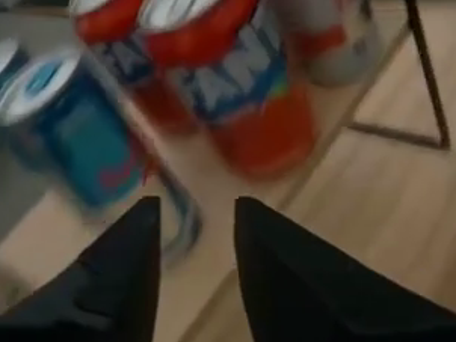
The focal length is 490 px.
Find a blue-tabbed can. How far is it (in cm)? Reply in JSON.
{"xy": [71, 133], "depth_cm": 23.2}
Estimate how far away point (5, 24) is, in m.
4.110
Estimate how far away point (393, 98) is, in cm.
47.8
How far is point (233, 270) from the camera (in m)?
0.273
